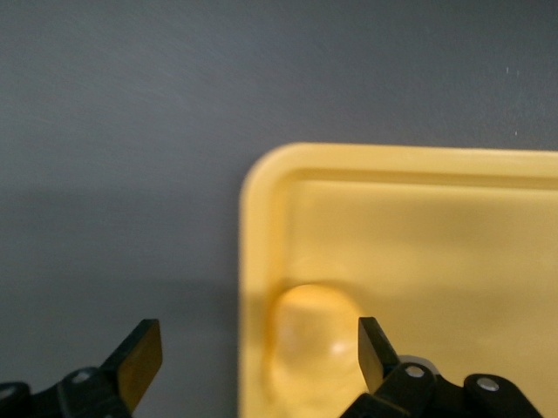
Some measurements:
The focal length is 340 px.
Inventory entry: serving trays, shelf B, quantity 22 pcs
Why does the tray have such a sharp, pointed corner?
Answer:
The tray's visible corner is actually rounded, not sharp.
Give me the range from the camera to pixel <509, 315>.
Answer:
about 0.224m
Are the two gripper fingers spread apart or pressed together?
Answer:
They are spread apart, with a wide gap between them.
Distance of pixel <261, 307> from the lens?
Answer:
about 0.216m
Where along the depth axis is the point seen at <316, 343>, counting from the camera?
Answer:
about 0.193m
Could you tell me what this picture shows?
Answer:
A close view of the corner of a yellow tray with a blurry, rounded yellow shape in it, on a dark grey surface, with two black gripper fingers at the bottom edge.
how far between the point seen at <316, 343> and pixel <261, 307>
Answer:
about 0.042m
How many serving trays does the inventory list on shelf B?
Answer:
22 pcs
